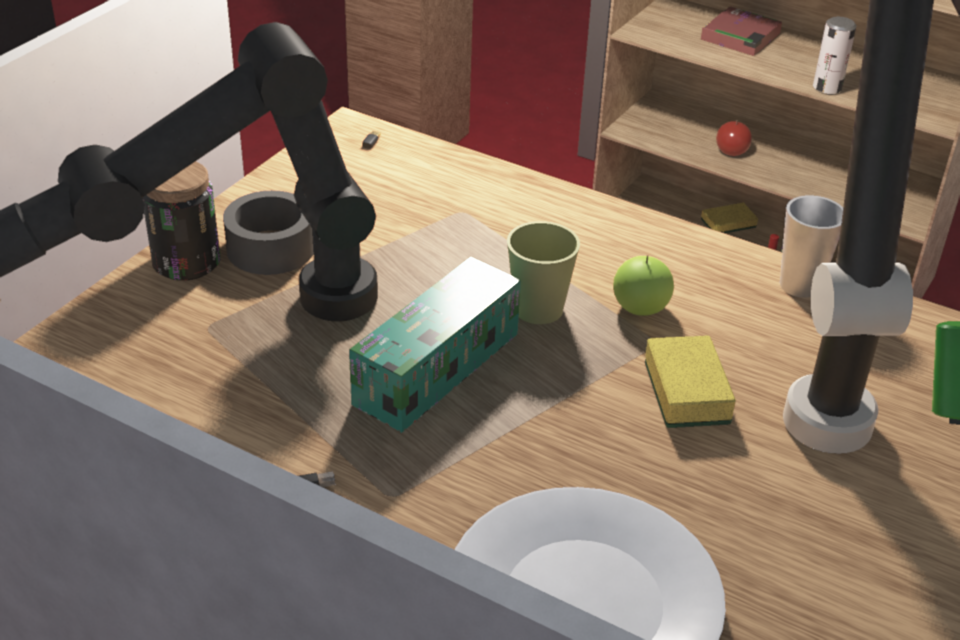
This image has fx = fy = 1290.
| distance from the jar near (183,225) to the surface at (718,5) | 1.58 m |
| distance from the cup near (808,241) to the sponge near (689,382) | 0.24 m |
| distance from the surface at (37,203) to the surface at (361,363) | 0.34 m |
